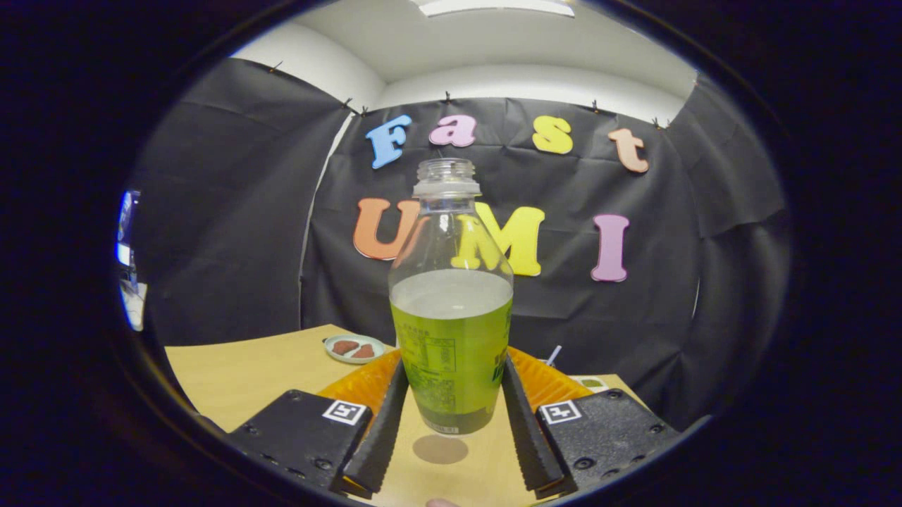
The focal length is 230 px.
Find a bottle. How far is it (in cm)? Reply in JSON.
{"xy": [452, 273], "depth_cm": 9.5}
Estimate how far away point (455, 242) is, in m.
0.099
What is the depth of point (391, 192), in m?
0.940
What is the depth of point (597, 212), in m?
0.735
